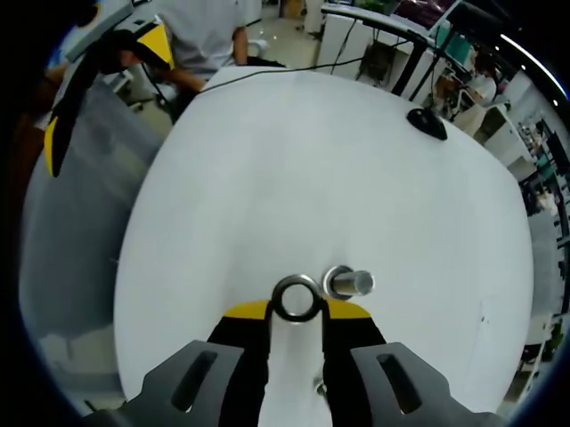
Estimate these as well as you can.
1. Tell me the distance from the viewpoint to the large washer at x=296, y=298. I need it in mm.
175 millimetres
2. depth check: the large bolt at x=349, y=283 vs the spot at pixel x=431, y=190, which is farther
the spot at pixel x=431, y=190
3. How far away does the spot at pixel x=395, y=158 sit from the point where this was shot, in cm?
24.6 centimetres
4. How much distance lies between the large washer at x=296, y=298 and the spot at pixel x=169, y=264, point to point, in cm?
14.3 centimetres
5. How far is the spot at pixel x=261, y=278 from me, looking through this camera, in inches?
7.0 inches
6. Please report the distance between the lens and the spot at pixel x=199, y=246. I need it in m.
0.185 metres
